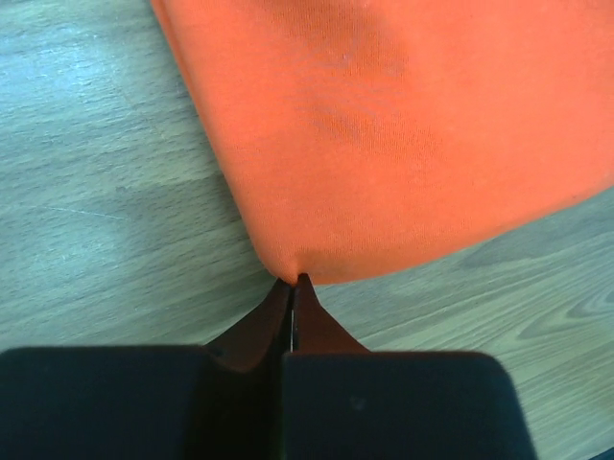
Question: Work out which of the spot at column 190, row 30 and the spot at column 376, row 318 is closer to the camera.
Answer: The spot at column 190, row 30 is closer to the camera.

Question: From where this photo was taken, how far away is the spot at column 569, row 296?
Answer: I'd estimate 21.6 centimeters.

Question: Please tell me the depth of the spot at column 596, row 312 as seen from the camera.
Answer: Estimated at 23.1 centimeters.

Question: Camera distance of the spot at column 550, row 309?
Answer: Roughly 21.5 centimeters.

Question: How far is the spot at column 182, row 323 from where the picture was taken?
Answer: Estimated at 14.6 centimeters.

Question: dist the spot at column 319, row 100 to the spot at column 596, row 312?
Answer: Straight line: 22.7 centimeters.

Question: What's the camera's distance to the spot at column 319, row 100?
Answer: About 11.8 centimeters.

